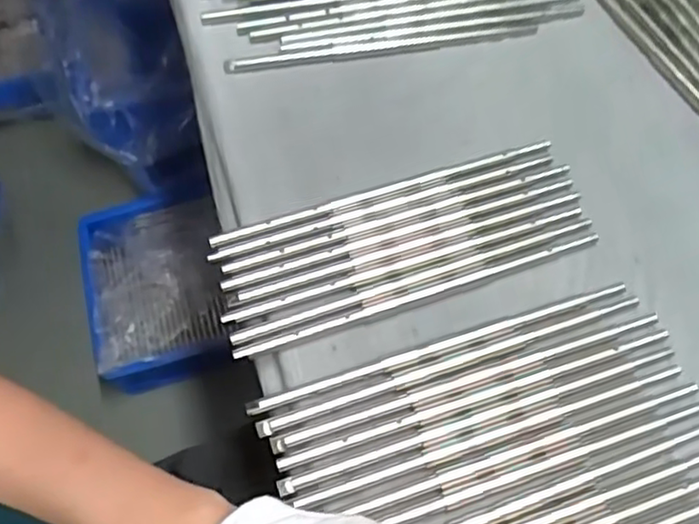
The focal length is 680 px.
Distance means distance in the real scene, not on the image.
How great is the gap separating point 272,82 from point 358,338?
0.638 feet

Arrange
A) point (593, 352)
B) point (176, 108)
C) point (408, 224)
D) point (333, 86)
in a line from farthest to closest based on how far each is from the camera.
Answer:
point (176, 108) > point (333, 86) > point (408, 224) > point (593, 352)

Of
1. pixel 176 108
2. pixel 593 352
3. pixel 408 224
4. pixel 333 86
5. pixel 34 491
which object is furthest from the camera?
pixel 176 108

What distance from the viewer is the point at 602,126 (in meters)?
0.418

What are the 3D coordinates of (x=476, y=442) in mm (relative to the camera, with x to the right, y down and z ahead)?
(63, 90, 334)

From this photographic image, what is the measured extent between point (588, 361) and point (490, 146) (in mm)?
143

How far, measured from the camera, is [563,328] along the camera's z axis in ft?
1.185

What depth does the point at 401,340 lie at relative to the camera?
1.189ft

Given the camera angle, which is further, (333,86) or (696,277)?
(333,86)

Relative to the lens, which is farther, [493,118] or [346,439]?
[493,118]

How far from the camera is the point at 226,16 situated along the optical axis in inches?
18.67

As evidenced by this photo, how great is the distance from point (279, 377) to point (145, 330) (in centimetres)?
72.6

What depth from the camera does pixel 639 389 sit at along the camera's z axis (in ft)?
1.132

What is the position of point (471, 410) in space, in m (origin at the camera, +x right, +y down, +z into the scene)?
(0.062, 0.075, 0.342)

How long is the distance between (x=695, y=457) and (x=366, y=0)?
346 mm

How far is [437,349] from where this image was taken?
0.358 metres

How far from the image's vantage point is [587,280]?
0.373 metres

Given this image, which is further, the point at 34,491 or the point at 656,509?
the point at 656,509

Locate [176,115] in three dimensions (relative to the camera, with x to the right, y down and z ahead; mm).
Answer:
(-281, -239, 1107)

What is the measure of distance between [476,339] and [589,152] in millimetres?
144

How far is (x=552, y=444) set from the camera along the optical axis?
0.333 m

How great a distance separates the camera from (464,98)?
43.6 centimetres

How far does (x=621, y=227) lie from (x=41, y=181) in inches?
44.60
